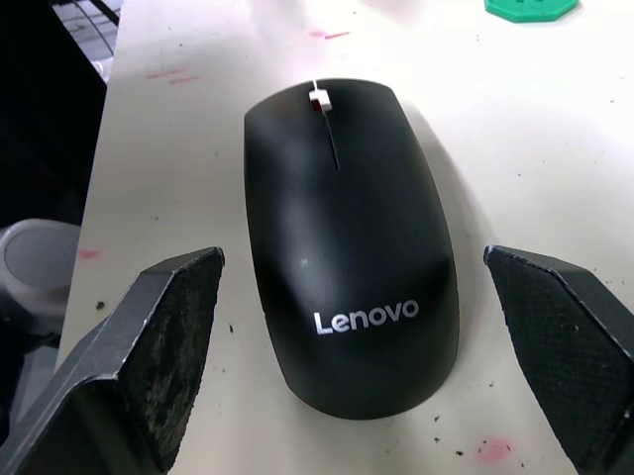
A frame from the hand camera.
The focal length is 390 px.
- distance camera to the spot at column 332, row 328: 97 mm
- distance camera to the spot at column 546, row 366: 76 mm
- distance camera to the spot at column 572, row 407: 68 mm
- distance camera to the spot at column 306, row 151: 122 mm
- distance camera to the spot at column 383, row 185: 113 mm
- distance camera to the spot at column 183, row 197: 157 mm
